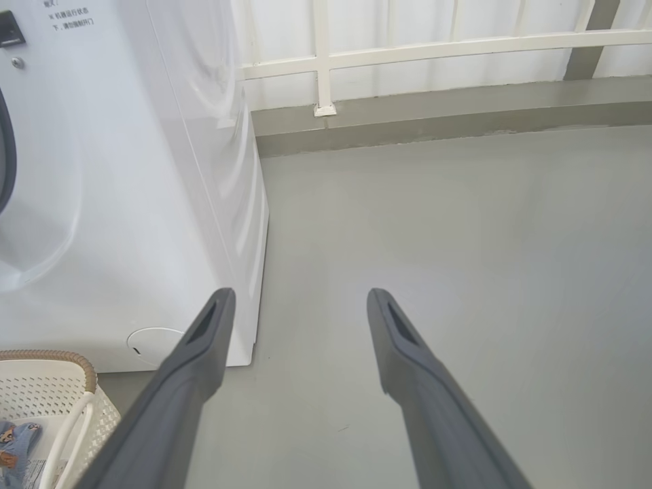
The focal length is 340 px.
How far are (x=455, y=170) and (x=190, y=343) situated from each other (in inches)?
36.39

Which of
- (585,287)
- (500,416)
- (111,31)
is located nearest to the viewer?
(111,31)

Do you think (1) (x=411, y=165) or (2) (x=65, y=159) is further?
(1) (x=411, y=165)

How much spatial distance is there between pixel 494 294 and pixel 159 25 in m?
0.58

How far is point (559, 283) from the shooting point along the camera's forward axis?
0.59 meters

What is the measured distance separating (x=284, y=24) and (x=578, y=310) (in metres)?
0.96

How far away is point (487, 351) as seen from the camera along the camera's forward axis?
0.50m

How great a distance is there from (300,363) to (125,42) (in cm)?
43.8

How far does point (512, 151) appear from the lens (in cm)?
95.8

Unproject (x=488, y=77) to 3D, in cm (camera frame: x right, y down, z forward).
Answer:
(54.4, -56.3, 117.1)

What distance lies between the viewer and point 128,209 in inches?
11.05

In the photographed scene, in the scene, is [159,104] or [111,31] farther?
[159,104]

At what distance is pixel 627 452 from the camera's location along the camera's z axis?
1.298 ft

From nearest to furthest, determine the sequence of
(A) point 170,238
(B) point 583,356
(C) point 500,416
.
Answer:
1. (A) point 170,238
2. (C) point 500,416
3. (B) point 583,356

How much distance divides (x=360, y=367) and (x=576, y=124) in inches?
40.34

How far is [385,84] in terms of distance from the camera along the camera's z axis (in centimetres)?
115.9

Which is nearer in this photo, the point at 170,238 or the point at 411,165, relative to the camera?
the point at 170,238

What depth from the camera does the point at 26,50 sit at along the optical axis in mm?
207

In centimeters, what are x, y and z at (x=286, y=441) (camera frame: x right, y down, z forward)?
(-4.9, 24.8, 41.7)

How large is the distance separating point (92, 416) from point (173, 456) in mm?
378

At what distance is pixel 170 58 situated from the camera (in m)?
0.26

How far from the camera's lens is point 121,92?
8.55 inches

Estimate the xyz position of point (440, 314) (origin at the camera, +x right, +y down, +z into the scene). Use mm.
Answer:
(180, 112, 557)
